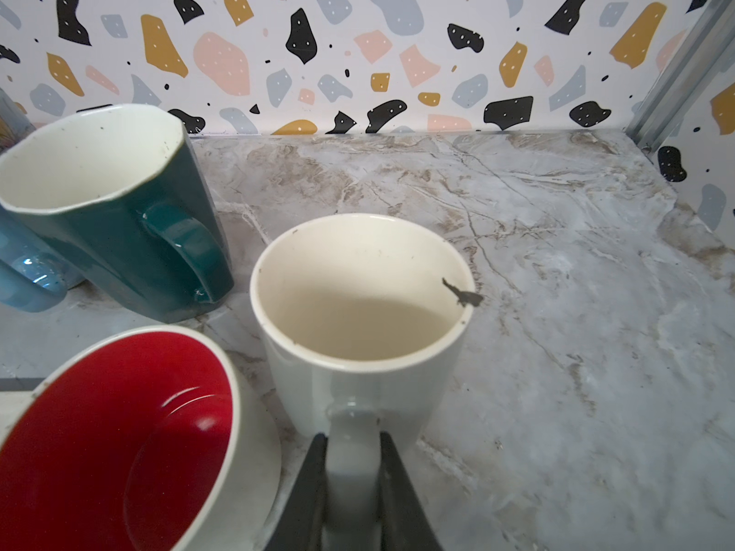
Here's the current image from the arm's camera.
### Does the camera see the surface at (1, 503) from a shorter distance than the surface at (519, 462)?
yes

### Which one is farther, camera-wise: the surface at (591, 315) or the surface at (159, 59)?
the surface at (159, 59)

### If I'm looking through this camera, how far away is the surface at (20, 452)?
about 103 millimeters

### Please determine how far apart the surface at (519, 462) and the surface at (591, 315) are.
about 116 millimeters

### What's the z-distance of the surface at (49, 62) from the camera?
about 319 millimeters

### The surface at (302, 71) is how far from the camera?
about 341 millimeters

